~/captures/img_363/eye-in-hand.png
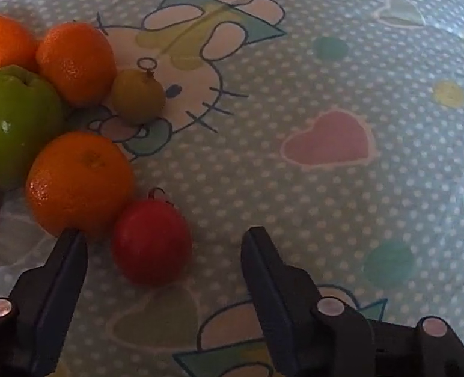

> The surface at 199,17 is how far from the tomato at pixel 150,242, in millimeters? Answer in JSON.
{"answer_mm": 114}
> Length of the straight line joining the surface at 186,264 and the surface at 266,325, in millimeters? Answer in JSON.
{"answer_mm": 44}
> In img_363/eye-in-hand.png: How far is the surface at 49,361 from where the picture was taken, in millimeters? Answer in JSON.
{"answer_mm": 72}
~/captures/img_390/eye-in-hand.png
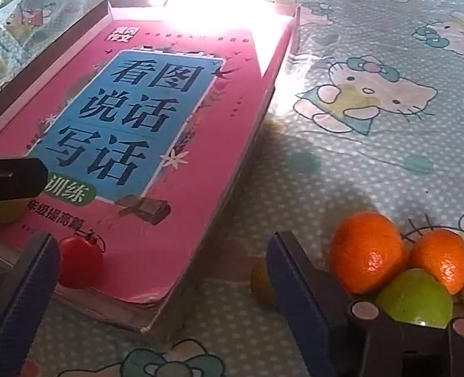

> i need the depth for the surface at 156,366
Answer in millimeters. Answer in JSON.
{"answer_mm": 169}
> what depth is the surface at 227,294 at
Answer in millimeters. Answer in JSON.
{"answer_mm": 194}
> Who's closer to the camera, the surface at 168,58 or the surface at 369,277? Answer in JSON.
{"answer": "surface at 369,277"}
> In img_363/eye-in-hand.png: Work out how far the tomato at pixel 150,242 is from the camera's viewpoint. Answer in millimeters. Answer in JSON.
{"answer_mm": 114}
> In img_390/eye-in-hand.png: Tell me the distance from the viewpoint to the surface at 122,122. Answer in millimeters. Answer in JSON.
{"answer_mm": 269}
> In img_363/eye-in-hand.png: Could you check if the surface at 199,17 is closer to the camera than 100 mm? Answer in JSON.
{"answer": false}
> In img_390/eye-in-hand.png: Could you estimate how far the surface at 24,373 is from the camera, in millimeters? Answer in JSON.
{"answer_mm": 169}
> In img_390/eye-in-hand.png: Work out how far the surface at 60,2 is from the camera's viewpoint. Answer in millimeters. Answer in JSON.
{"answer_mm": 444}
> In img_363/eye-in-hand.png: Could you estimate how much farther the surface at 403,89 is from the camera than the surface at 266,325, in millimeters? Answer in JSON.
{"answer_mm": 63}
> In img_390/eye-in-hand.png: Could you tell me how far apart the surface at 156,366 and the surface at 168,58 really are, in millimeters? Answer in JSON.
{"answer_mm": 260}
